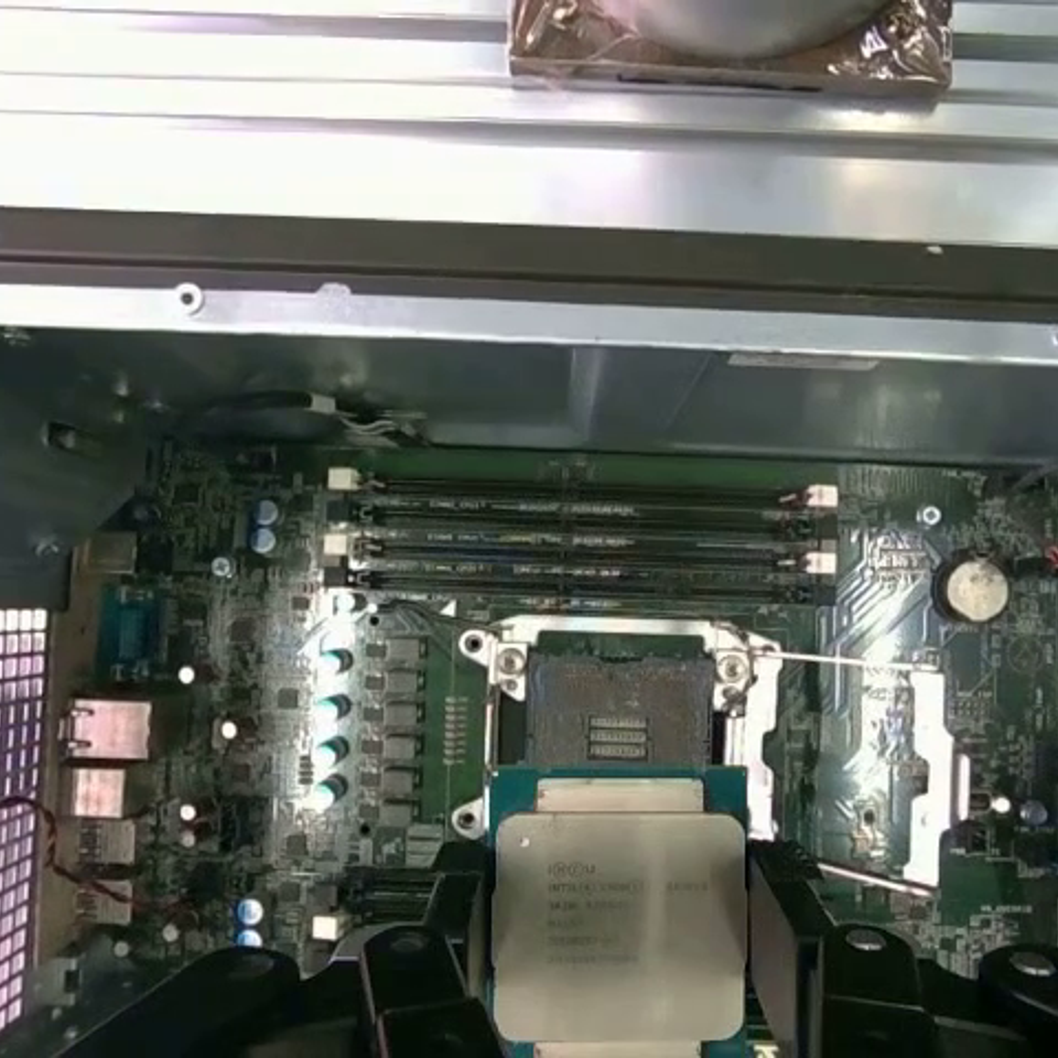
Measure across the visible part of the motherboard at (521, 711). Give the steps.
Real size ~ 30.5 cm
Endpoints: (73, 704), (1056, 721)
Size in pixels = sqrt((1056 - 73)**2 + (721 - 704)**2) = 983 px
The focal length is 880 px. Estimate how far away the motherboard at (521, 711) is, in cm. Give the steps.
Distance from the camera = focal length * real size / size in pixels = 880 * 30.5 / 983 = 27.3 cm
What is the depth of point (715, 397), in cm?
21.5
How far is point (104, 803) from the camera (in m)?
0.250
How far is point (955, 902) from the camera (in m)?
0.278
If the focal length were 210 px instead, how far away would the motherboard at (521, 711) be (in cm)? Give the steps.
Distance from the camera = focal length * real size / size in pixels = 210 * 30.5 / 983 = 6.5 cm
